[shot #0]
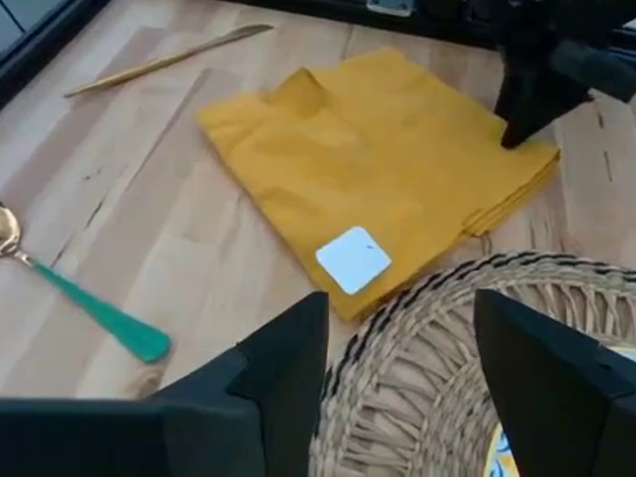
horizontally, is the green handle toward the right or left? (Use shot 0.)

Left.

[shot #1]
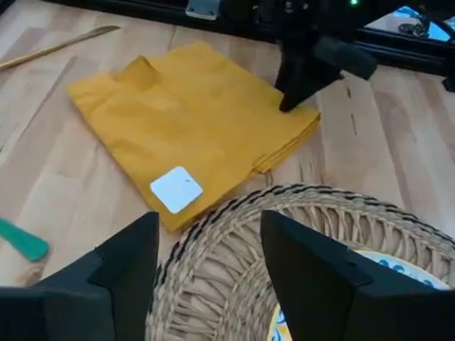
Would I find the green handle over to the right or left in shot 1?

Left.

